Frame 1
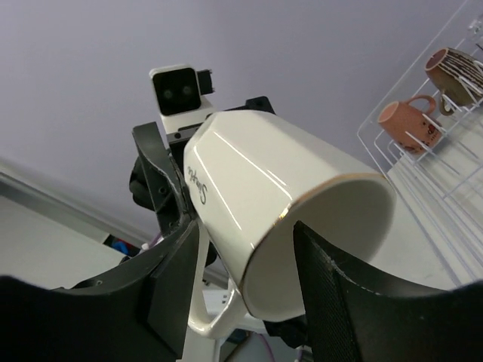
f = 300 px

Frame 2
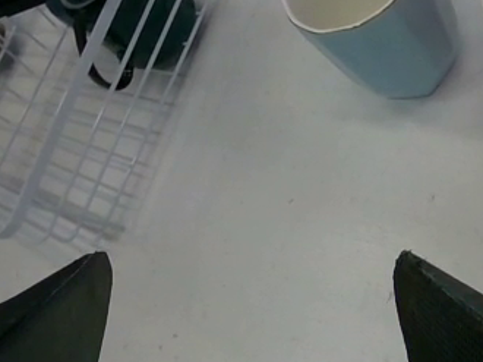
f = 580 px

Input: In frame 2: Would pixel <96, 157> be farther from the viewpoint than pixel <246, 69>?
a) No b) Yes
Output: b) Yes
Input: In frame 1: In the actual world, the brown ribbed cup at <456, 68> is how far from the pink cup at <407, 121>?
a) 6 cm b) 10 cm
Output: b) 10 cm
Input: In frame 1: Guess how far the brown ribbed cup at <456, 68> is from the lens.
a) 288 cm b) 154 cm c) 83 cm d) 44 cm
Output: d) 44 cm
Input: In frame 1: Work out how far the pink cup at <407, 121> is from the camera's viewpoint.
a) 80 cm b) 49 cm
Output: b) 49 cm
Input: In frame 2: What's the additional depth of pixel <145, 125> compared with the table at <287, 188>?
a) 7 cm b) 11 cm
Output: b) 11 cm
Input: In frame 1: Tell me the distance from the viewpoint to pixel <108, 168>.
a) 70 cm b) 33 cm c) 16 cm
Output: a) 70 cm
